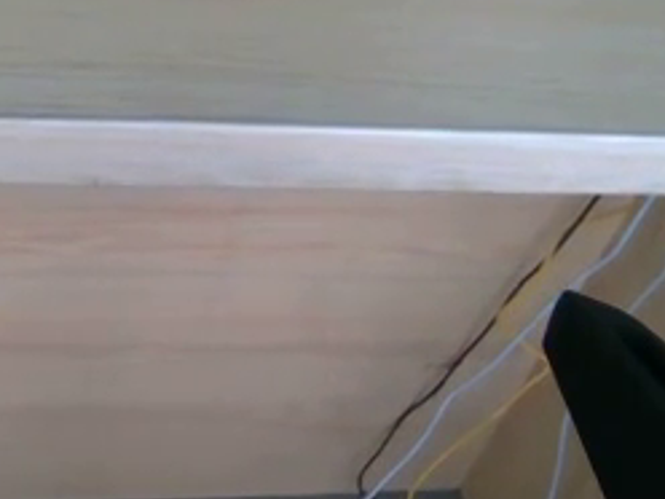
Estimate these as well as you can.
Question: Checking: how far is the point at (x=197, y=81) from my camera right now in inches? Use a full sentence.
Answer: From where the picture was taken, the point at (x=197, y=81) is about 9.2 inches away.

Question: Can you tell me which is farther away, the point at (x=537, y=403) or the point at (x=122, y=309)? Use a full sentence.
Answer: Measured from the camera, the farther of the point at (x=537, y=403) and the point at (x=122, y=309) is the point at (x=537, y=403).

Question: Of the point at (x=382, y=331) and the point at (x=4, y=49), is the latter farther from the camera?
Answer: No

Question: What is the depth value of the point at (x=516, y=285) in inches? Use a full sentence.
Answer: Looking through the camera, the point at (x=516, y=285) is about 40.4 inches away.

Question: Compute the depth of the point at (x=559, y=253) in camera coordinates. Report lengths in inches. Use a full sentence.
Answer: Relative to the camera, the point at (x=559, y=253) sits at a depth of 38.8 inches.

